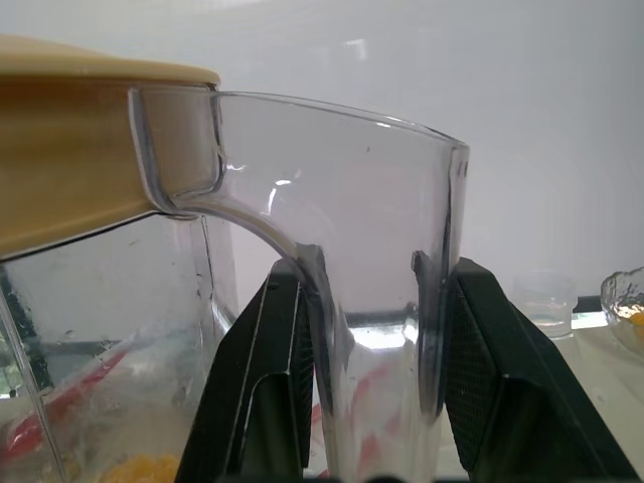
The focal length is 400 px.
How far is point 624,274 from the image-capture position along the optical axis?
0.503 metres

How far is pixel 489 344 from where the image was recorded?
63 mm

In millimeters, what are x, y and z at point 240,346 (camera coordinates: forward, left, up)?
(65, 13, -17)

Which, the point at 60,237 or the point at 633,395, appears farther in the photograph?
the point at 633,395

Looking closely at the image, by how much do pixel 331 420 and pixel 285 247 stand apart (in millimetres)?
40

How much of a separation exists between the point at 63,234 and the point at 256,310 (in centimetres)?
4.1

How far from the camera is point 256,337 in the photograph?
2.61 inches

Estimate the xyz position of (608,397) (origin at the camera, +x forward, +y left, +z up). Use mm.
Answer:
(413, -307, -165)

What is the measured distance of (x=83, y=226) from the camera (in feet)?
0.258

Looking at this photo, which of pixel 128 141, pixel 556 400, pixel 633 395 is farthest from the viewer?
pixel 633 395

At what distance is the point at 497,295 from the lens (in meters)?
0.072

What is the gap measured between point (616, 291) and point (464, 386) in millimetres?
577

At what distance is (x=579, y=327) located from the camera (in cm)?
52.4

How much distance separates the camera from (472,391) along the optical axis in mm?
69

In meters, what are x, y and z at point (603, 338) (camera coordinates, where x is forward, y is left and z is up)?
(0.495, -0.362, -0.123)

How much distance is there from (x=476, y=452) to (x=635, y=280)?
0.605 metres

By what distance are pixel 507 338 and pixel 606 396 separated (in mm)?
470

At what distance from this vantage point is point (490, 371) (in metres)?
0.061

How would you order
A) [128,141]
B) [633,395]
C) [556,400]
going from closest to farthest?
[556,400] < [128,141] < [633,395]

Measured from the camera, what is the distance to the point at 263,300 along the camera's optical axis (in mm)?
74

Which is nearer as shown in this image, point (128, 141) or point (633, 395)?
point (128, 141)
